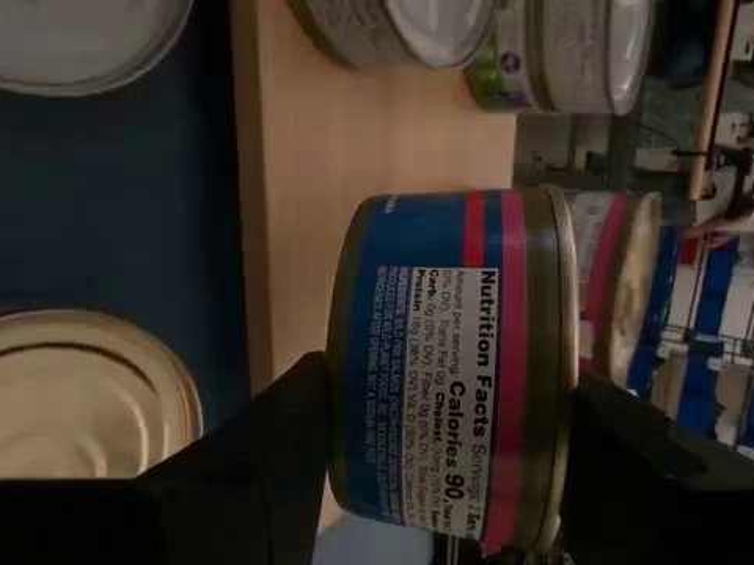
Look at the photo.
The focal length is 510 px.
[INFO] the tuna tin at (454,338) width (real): 4.3 centimetres
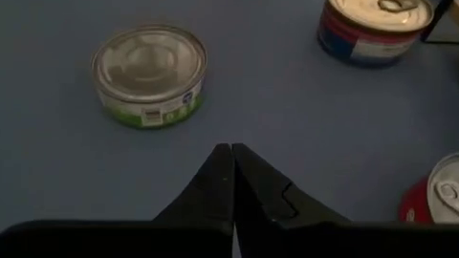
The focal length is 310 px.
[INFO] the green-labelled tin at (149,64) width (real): 8.0 centimetres
